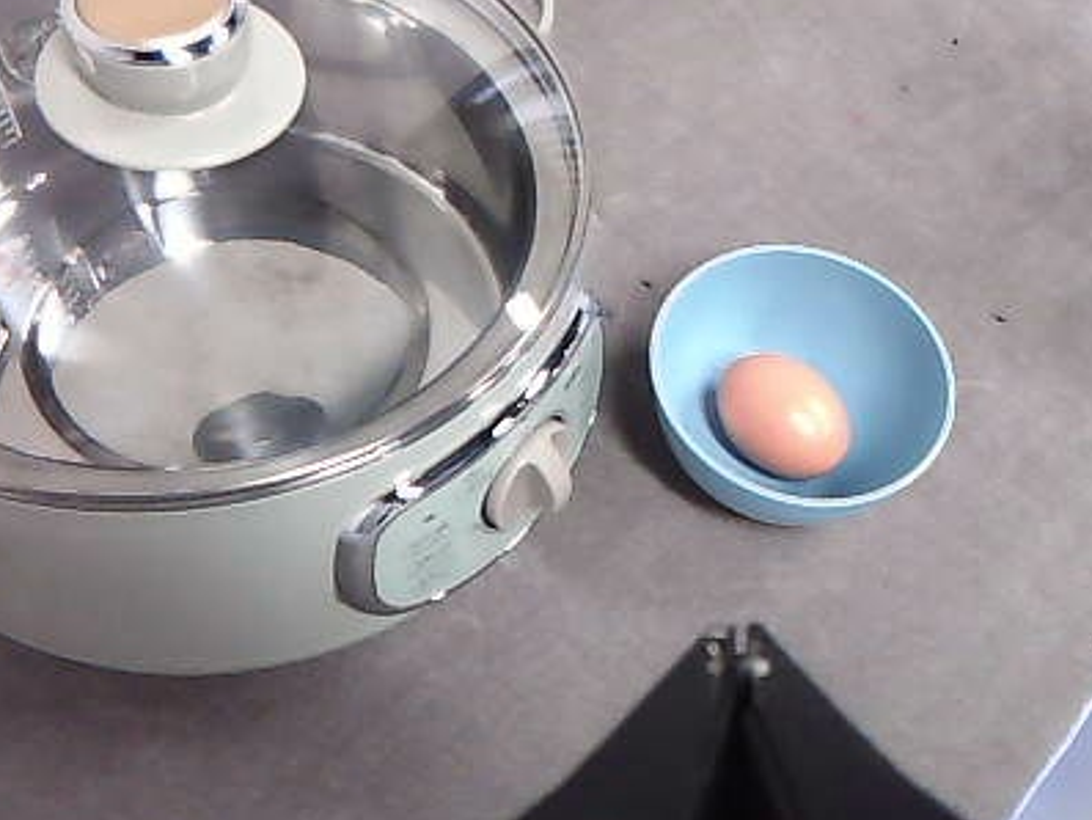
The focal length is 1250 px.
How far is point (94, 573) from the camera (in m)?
0.34
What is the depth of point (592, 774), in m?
0.10
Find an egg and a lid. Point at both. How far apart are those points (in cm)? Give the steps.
Egg: at (785, 419), depth ≈ 48.7 cm
Lid: at (325, 273), depth ≈ 48.7 cm
Gap in the image plane ≈ 18.8 cm
Depth gap = 48.7 - 48.7 = 0.0 cm
Straight-line distance = √(gap in the image plane² + depth gap²) = √(18.8² + 0.0²) = 18.8 cm
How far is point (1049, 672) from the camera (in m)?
0.49
